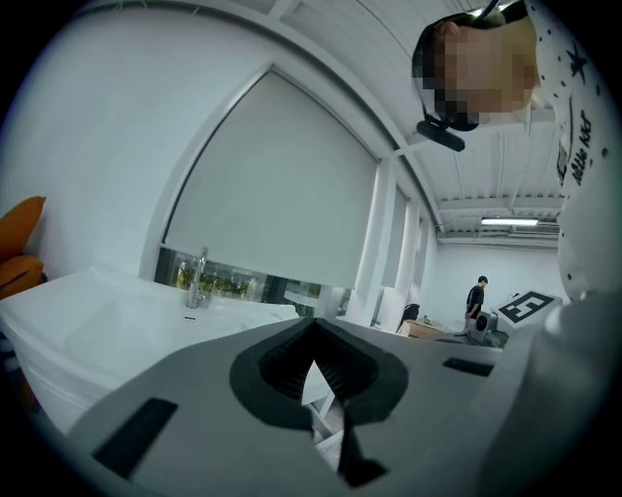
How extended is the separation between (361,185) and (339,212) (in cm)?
45.3

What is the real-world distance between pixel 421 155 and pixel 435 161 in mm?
249

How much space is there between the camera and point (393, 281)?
1.94 metres

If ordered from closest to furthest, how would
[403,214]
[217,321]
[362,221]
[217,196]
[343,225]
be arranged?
[217,321], [217,196], [343,225], [362,221], [403,214]

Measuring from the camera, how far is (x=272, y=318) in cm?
60.1

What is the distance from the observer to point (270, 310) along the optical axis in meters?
0.67

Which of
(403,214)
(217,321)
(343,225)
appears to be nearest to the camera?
(217,321)

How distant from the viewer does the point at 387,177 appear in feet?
4.82

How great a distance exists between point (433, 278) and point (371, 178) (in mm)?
3240

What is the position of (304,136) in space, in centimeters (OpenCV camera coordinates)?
(-4.8, -86.6, 97.4)

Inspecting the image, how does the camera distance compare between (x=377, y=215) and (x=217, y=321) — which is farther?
(x=377, y=215)

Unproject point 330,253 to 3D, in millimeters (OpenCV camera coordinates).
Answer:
(163, 48, 1188)

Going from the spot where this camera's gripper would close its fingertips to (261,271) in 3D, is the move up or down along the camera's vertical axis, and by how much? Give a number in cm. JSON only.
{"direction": "down", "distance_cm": 8.9}

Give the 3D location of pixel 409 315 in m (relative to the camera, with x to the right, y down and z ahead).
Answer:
(1.438, 0.994, 1.792)

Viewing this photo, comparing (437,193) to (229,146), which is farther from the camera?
(437,193)

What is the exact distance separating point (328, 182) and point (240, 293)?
110.7cm

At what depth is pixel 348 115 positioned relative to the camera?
1.14 metres

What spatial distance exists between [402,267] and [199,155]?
8.318 feet

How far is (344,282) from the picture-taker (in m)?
1.31

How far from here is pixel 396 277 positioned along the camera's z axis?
1.98 m

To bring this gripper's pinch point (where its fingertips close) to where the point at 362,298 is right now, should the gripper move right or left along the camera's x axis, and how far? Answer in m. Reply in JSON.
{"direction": "right", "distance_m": 0.487}

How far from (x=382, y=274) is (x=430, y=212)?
7.364ft

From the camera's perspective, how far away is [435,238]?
2968 mm

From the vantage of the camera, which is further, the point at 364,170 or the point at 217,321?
the point at 364,170

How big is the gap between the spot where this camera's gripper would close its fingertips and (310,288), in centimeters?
149.8

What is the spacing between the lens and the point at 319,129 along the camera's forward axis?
3.439 ft

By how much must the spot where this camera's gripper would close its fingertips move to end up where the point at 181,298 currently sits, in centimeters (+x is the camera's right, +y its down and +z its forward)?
(-52.5, 14.9, 34.6)
